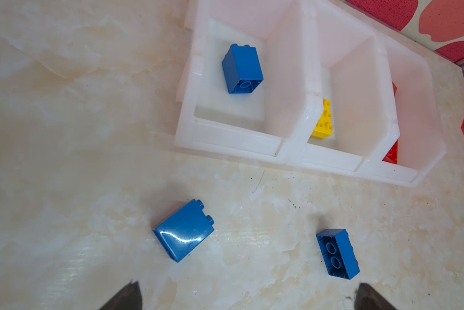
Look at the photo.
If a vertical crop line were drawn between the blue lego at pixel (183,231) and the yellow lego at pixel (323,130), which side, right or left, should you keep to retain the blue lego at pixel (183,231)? left
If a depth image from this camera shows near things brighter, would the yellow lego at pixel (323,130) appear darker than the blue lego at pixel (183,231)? yes
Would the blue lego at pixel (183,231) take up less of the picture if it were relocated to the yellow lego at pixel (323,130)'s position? yes
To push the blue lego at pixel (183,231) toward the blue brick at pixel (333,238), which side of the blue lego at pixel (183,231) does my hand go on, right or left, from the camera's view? left
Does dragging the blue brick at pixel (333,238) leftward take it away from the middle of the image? no
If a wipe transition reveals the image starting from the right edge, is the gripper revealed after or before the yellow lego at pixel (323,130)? after
